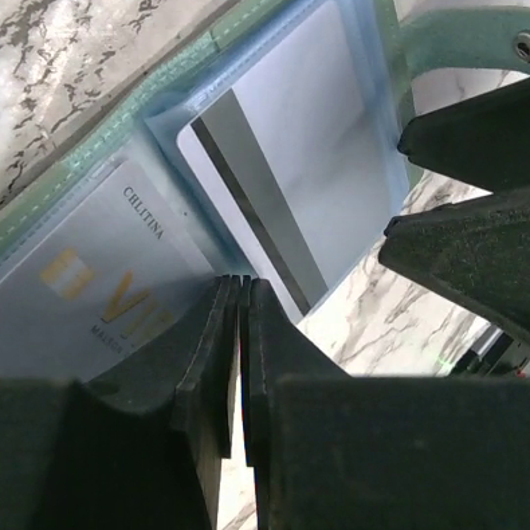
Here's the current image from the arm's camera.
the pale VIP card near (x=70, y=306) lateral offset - left by 4 cm
